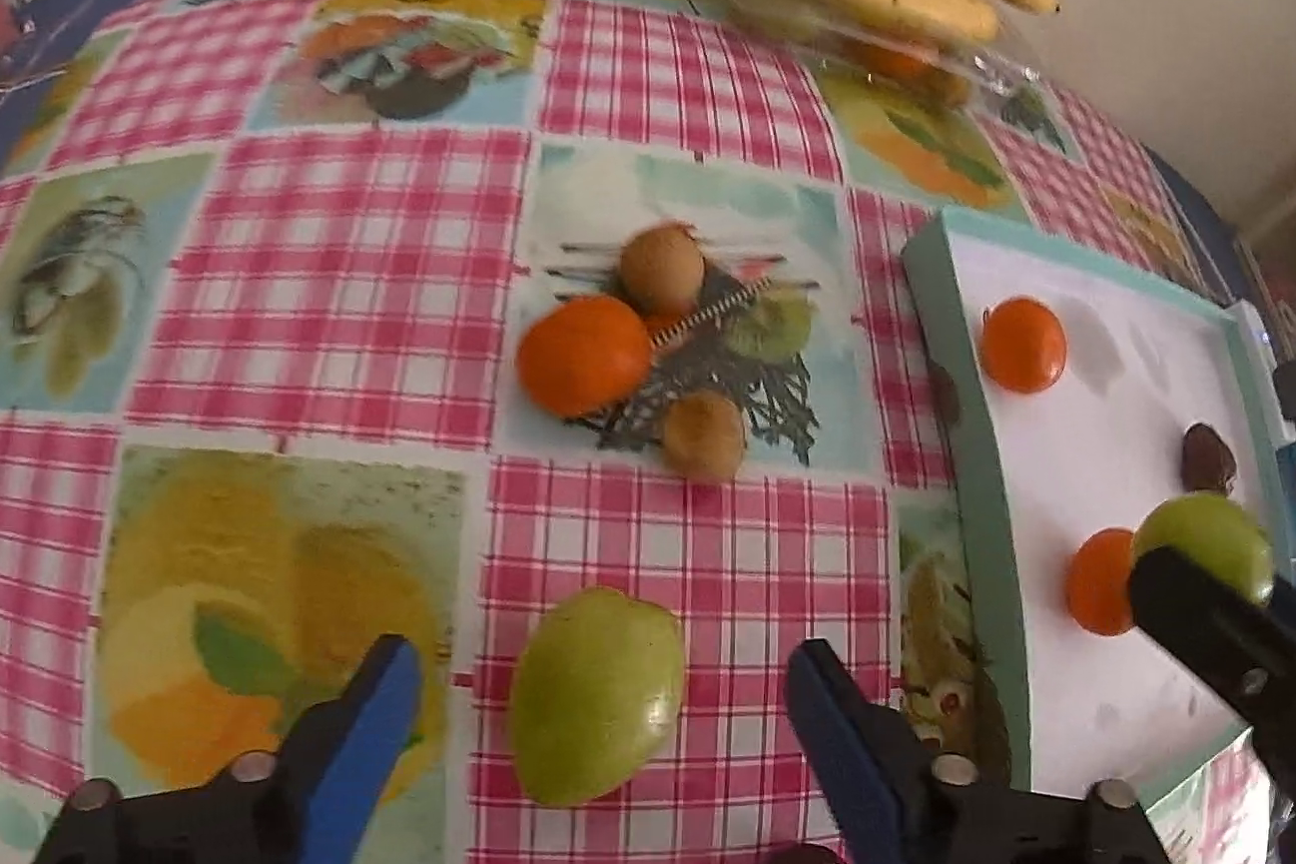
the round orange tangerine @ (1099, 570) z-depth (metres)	0.156
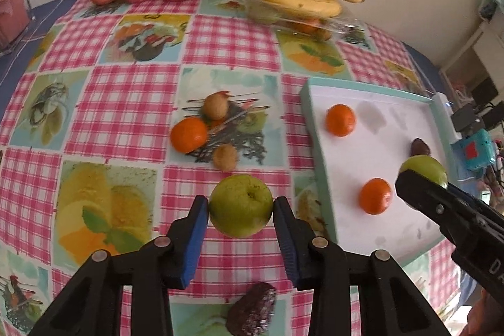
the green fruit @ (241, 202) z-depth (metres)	0.106
